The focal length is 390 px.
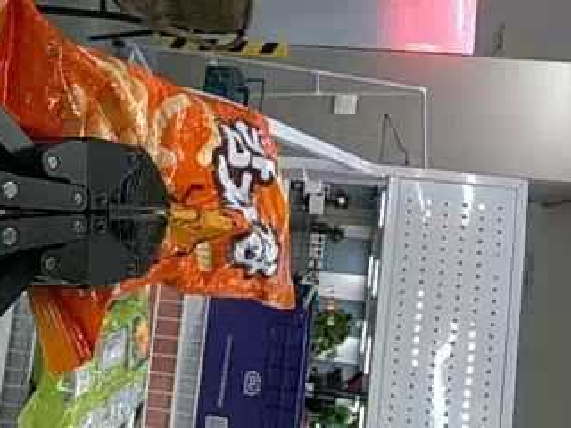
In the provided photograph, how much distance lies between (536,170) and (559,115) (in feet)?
1.08

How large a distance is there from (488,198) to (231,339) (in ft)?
2.96

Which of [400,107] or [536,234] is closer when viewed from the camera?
[400,107]

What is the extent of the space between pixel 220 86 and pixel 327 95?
1.959 ft

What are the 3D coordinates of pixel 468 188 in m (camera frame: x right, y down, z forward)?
(0.262, -0.037, 0.544)

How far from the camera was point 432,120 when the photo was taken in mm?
2102

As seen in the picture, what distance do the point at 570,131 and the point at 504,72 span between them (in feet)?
1.54

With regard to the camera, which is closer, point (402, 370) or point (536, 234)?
point (402, 370)

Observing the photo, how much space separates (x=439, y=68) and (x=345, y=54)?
0.54m

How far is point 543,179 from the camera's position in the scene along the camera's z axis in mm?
2002

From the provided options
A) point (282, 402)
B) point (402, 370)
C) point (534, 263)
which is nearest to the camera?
point (402, 370)

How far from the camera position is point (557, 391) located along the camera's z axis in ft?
7.68

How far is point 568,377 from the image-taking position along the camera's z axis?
2.26 meters

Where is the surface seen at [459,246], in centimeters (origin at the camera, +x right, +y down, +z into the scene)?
(24.8, 4.7, 54.2)

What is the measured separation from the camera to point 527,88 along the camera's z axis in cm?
204.3

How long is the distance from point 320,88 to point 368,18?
577 mm

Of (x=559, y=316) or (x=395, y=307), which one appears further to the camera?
(x=559, y=316)

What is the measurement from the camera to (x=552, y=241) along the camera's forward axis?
2.57 meters

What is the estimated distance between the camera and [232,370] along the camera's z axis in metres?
1.20

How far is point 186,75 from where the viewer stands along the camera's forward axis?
2276 millimetres

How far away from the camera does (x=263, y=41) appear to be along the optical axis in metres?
2.39

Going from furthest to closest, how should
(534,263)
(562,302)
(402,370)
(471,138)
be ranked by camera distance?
(534,263)
(562,302)
(471,138)
(402,370)

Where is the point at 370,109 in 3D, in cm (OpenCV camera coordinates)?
(47.4, -58.2, 213.8)
